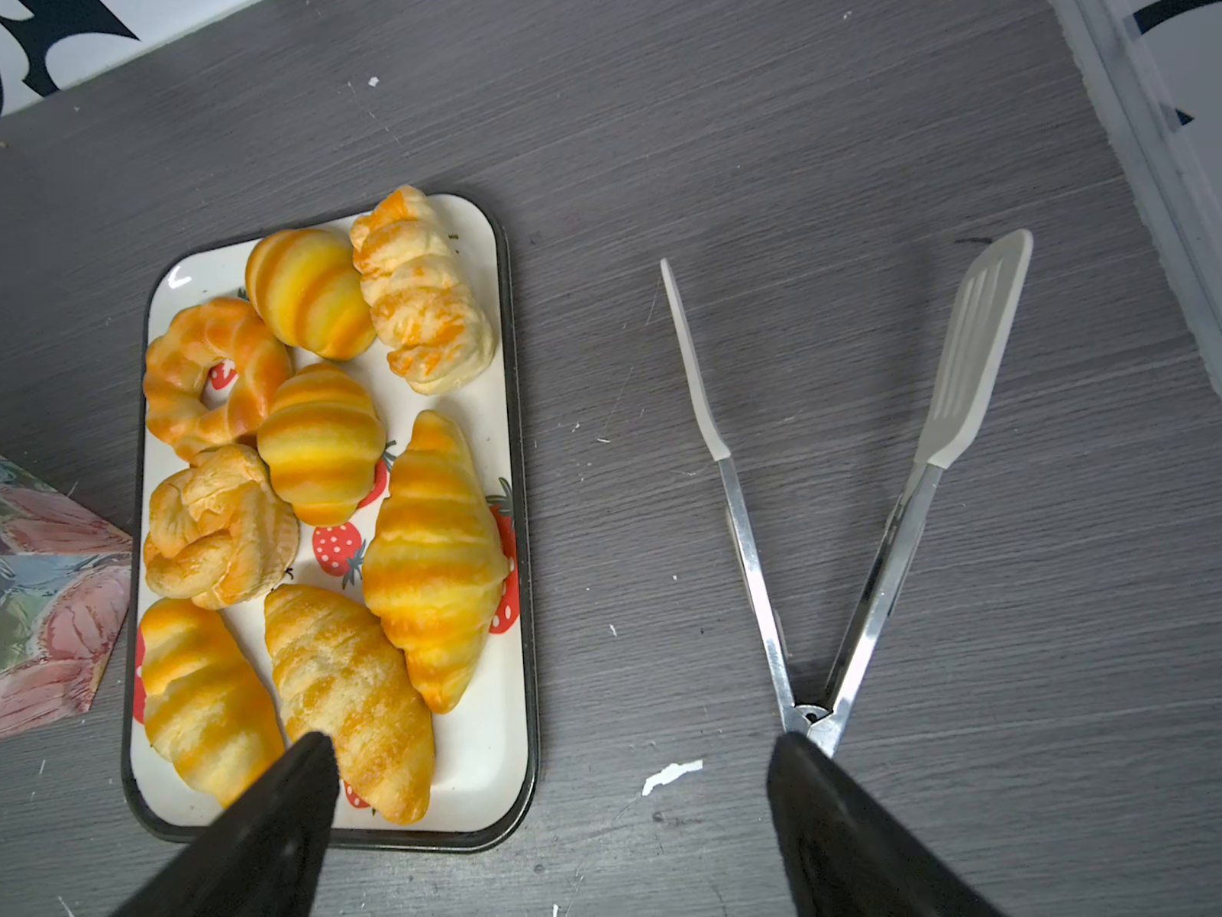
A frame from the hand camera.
(1) How long is the golden-yellow bread at (341, 679) please, in cm? Digits only.
Solution: 13.5
(2) Say how far the tray at (489, 730) is from the croissant at (208, 704). Give it in cm. Digits only.
Solution: 16.1
